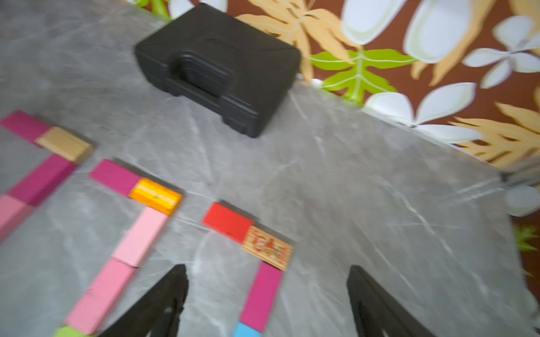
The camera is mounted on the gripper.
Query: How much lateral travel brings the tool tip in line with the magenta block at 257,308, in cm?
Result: 1.3 left
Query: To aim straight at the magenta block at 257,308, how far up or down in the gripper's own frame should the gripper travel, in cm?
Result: 13.9 down
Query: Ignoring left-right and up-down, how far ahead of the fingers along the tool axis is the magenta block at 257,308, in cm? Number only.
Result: 6.2
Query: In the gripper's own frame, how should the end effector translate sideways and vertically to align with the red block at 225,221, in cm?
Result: 5.7 left, then 8.2 down
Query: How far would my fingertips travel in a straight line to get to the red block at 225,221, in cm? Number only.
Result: 16.5
